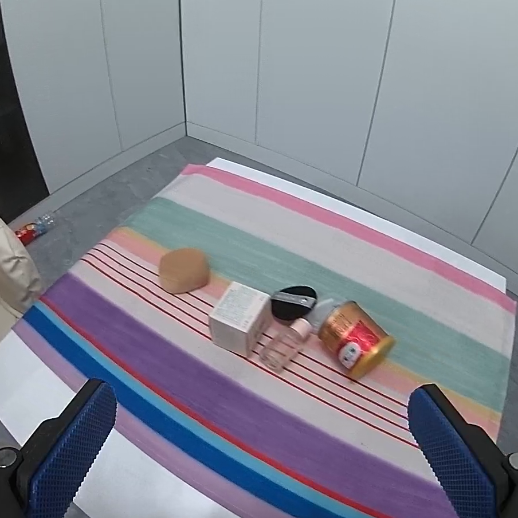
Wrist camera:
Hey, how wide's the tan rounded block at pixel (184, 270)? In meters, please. 0.064 meters
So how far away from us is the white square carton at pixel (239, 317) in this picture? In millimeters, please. 336 millimeters
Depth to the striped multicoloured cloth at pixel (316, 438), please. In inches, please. 12.2 inches
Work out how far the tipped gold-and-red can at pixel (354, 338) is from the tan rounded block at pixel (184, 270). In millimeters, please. 214 millimeters
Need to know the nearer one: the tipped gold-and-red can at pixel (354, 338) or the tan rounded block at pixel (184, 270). the tipped gold-and-red can
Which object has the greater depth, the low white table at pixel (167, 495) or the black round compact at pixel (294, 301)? the black round compact
